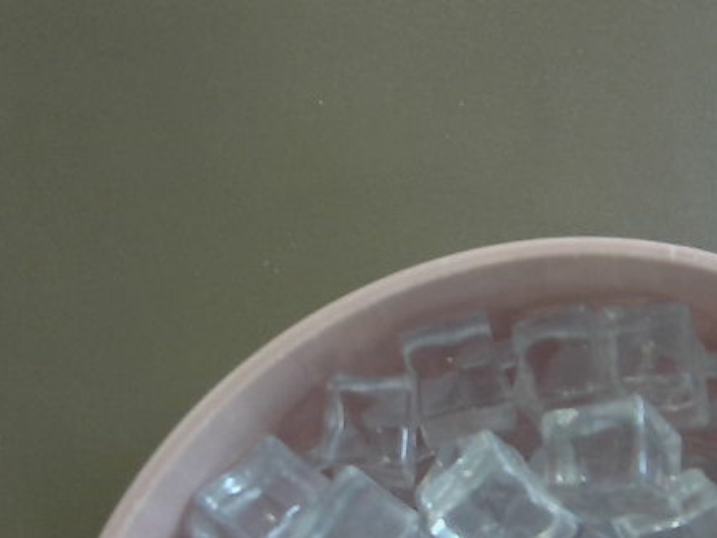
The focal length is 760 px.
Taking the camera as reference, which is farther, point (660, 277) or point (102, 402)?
point (102, 402)

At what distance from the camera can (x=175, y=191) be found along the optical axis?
24.2 cm

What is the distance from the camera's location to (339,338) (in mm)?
147

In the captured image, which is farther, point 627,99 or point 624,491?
point 627,99

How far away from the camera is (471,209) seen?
0.24m

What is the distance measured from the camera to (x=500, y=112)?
24.6 centimetres

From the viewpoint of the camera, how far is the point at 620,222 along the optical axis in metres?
0.24

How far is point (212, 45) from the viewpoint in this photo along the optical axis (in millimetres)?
248

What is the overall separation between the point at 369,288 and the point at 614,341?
59mm

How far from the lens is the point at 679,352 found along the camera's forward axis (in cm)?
15.8

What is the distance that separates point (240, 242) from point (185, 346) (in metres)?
0.04

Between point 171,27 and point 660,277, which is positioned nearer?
point 660,277

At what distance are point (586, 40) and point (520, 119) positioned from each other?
0.04 meters

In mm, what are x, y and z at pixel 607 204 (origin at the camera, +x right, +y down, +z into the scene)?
(80, -21, 242)

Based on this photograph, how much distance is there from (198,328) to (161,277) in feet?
0.06

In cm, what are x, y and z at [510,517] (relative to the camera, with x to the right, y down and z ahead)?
(3.3, 5.4, 16.2)

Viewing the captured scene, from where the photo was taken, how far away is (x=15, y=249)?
0.783 ft

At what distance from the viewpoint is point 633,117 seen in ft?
0.81

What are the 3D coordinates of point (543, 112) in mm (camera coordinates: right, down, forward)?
(60, -51, 246)

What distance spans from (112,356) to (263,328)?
46mm

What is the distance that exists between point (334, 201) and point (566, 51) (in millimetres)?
91
